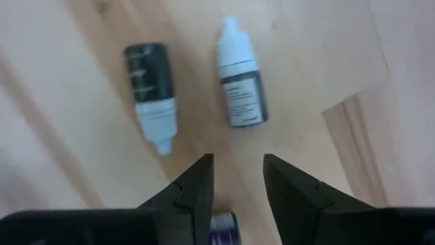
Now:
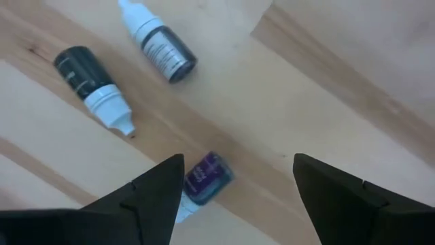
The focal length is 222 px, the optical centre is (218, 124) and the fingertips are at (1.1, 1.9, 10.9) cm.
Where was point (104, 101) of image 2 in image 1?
[158, 116]
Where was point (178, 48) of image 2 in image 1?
[259, 104]
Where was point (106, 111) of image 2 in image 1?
[154, 127]
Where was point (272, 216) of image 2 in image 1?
out of view
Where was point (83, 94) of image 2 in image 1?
[140, 97]
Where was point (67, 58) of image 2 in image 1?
[144, 54]
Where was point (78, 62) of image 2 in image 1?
[153, 63]
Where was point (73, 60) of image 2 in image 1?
[150, 60]
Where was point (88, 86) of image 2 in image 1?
[150, 94]
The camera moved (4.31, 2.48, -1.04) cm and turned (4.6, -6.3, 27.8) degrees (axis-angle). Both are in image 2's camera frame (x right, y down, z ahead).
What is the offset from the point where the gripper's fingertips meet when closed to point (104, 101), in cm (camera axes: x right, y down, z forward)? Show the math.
In image 1: (158, 116)
Lens distortion: small
Without the rotation = (158, 116) rotated by (-4.6, 6.3, -27.8) degrees = (190, 156)
Shift in x = 190 - 104 = 86 px
Pixels from centre = 190 - 218 = -28 px
Depth = (focal length × move right - pixels from centre × move ahead) / shift = (222 × 4.31 - (-28) × (-1.04)) / 86 = (956.82 - 29.12) / 86 = 927.7 / 86 = 10.8 cm
Right of the camera = (x - centre x) × depth / focal length = (104 - 218) × 10.8 / 222 = -5.5 cm
Down from the camera = (y - centre y) × depth / focal length = (101 - 124) × 10.8 / 222 = -1.1 cm
From the fingertips = (right, down, depth) - fingertips = (-5.5, -1.1, 10.8) - (1.1, 1.9, 10.9) = (-6.6, -3.0, -0.1) cm
Between the fingers? no
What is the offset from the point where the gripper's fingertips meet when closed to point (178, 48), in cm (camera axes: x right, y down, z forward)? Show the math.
In image 1: (259, 104)
Lens distortion: small
Without the rotation = (259, 104) rotated by (-4.6, 6.3, -27.8) degrees = (273, 98)
Shift in x = 273 - 178 = 95 px
Pixels from centre = 273 - 218 = 55 px
Depth = (focal length × move right - pixels from centre × move ahead) / shift = (222 × 4.31 - 55 × (-1.04)) / 95 = (956.82 - (-57.2)) / 95 = 1014.02 / 95 = 10.7 cm
Right of the camera = (x - centre x) × depth / focal length = (178 - 218) × 10.7 / 222 = -1.9 cm
Down from the camera = (y - centre y) × depth / focal length = (48 - 124) × 10.7 / 222 = -3.7 cm
From the fingertips = (right, down, depth) - fingertips = (-1.9, -3.7, 10.7) - (1.1, 1.9, 10.9) = (-3.0, -5.6, -0.2) cm
Between the fingers? no
